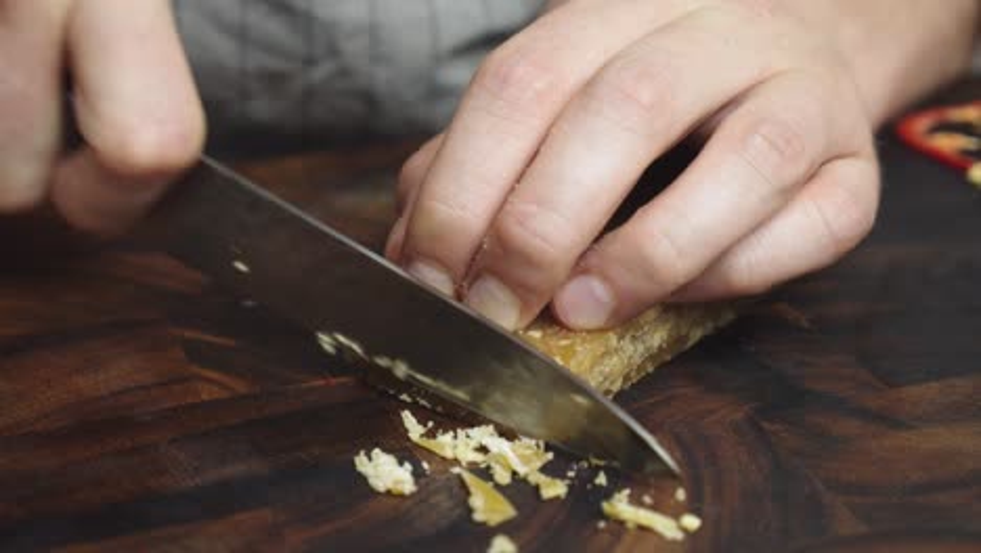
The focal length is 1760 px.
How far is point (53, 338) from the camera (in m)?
0.428
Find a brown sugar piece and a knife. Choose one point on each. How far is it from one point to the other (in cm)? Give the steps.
Brown sugar piece: at (627, 342), depth: about 41.3 cm
Knife: at (388, 317), depth: about 40.0 cm
Difference across the image: about 5.6 cm
Depth difference = 41.3 - 40.0 = 1.3 cm
Distance = sqrt(difference across the image^2 + depth difference^2) = sqrt(5.6^2 + 1.3^2) = 5.7 cm
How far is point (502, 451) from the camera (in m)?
0.393
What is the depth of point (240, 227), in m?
0.406
